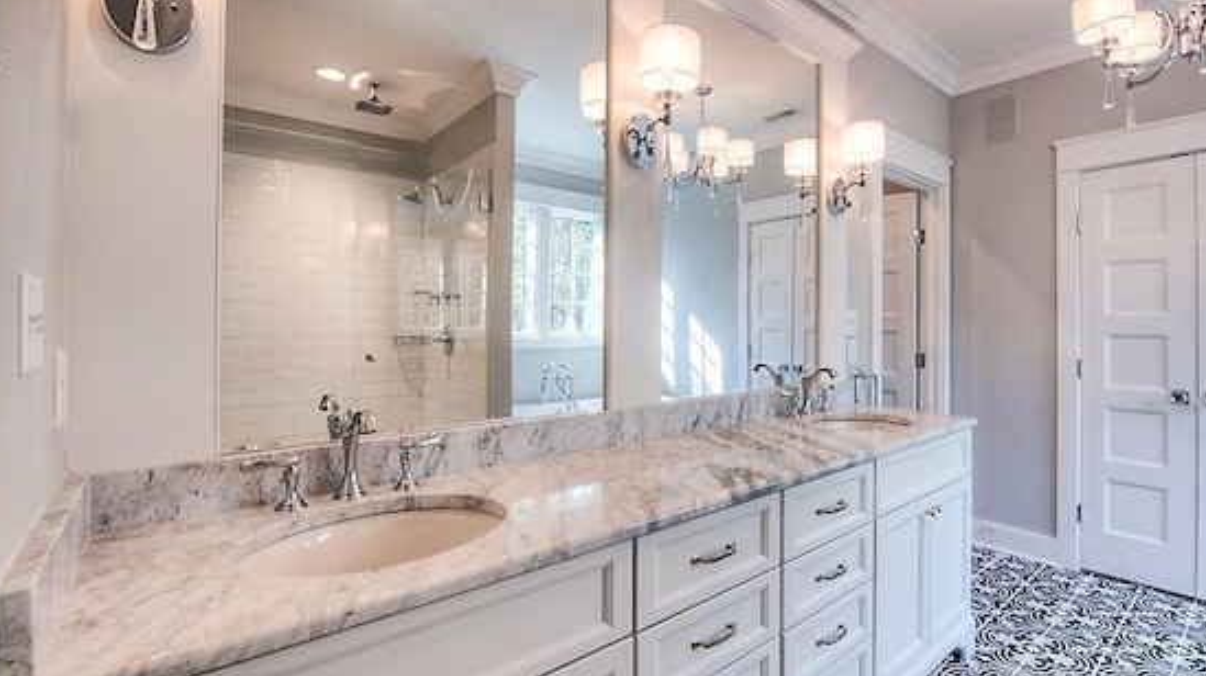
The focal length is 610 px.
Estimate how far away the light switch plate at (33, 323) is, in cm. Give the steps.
Edge pixels: (31, 273), (31, 375)
Physical size ≈ 13.1 cm
Apparent size = 375 - 273 = 102 px
Depth = focal length * physical size / apparent size = 610 * 13.1 / 102 = 78.3 cm
